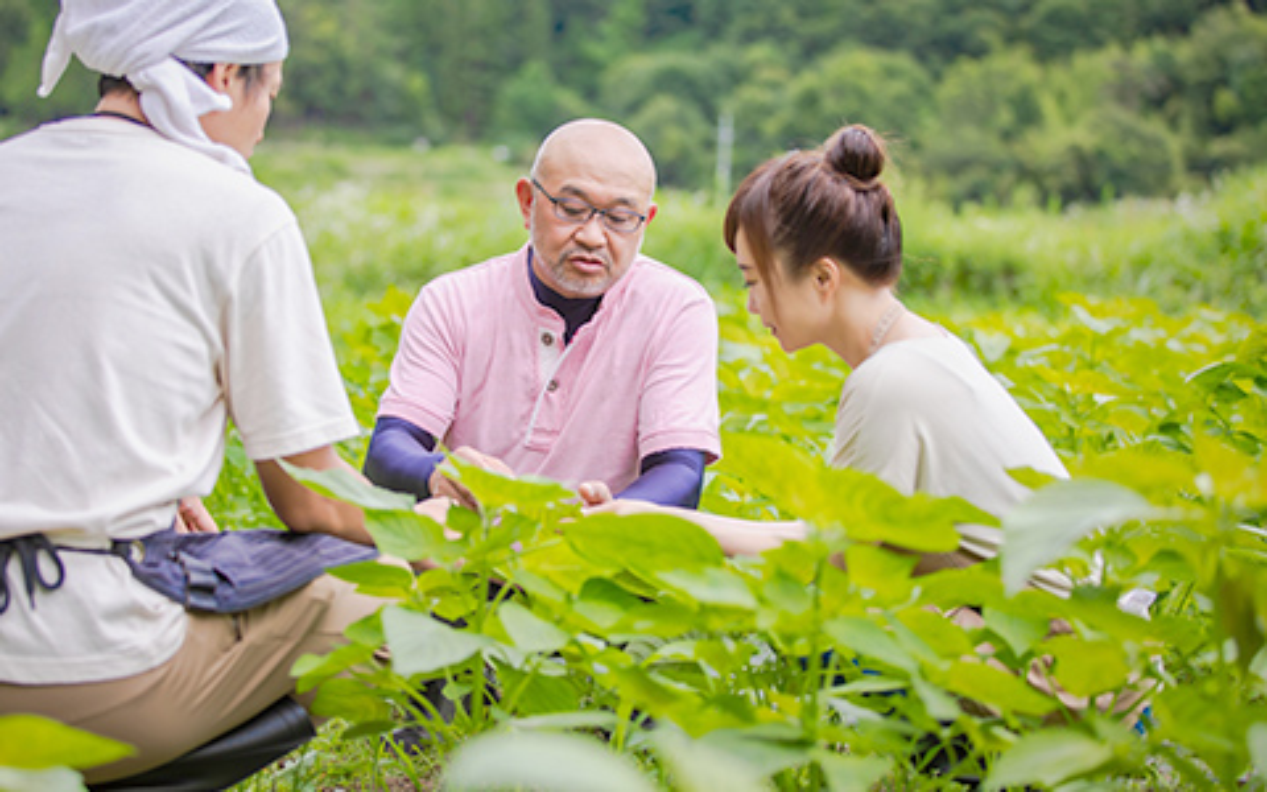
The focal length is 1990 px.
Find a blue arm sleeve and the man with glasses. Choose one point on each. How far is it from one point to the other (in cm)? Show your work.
Blue arm sleeve: at (669, 479), depth ≈ 288.7 cm
Man with glasses: at (560, 347), depth ≈ 310.9 cm
Difference in the image plane ≈ 25.7 cm
Depth difference = 310.9 - 288.7 = 22.2 cm
Total distance = √(difference in the image plane² + depth difference²) = √(25.7² + 22.2²) = 34.0 cm
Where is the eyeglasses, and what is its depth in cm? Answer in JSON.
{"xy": [589, 209], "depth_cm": 302.4}
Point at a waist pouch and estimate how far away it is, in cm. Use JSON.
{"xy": [233, 566], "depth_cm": 233.9}
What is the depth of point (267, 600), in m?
2.349
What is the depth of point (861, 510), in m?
2.048
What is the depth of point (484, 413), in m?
3.103
